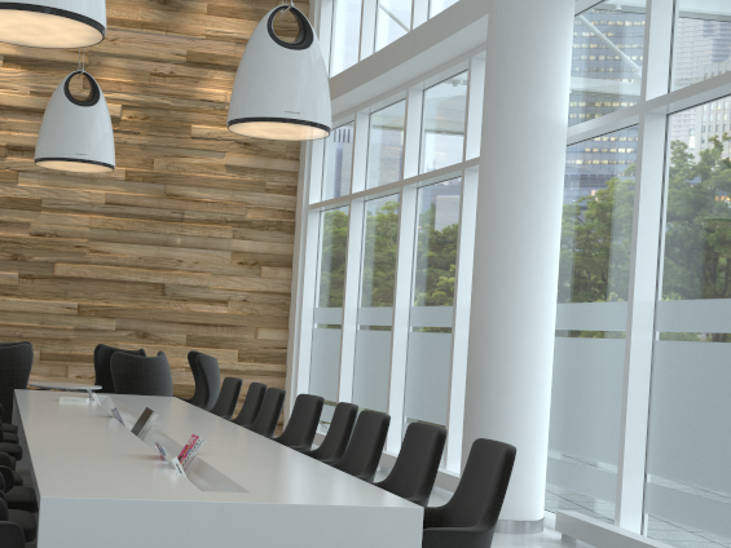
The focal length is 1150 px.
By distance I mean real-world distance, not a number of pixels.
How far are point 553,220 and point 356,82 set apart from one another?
502 cm

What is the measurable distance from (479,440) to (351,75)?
8786 mm

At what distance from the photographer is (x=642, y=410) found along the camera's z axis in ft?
27.1

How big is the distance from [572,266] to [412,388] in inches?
138

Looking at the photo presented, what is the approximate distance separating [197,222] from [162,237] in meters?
0.52

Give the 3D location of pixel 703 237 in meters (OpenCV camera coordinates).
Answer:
(2.22, -0.24, 7.81)

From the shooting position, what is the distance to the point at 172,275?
15.5 metres

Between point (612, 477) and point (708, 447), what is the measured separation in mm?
1238

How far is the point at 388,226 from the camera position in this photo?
534 inches

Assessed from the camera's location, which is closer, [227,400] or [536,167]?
[536,167]

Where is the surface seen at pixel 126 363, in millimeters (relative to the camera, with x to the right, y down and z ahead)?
(-2347, 881, 11087)

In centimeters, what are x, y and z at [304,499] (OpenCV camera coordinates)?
(-24, 90, 454)

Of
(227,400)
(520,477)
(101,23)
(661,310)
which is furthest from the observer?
(227,400)

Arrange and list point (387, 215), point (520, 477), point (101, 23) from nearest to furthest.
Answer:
point (101, 23)
point (520, 477)
point (387, 215)

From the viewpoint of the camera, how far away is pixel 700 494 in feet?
24.8

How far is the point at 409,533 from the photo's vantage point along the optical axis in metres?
4.54

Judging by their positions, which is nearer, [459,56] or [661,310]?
[661,310]

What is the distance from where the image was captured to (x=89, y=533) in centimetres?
415

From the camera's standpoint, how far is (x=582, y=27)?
382 inches

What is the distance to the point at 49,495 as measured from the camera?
163 inches

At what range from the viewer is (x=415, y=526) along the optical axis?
455cm

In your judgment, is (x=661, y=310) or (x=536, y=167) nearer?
(x=661, y=310)

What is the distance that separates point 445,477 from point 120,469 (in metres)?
5.97
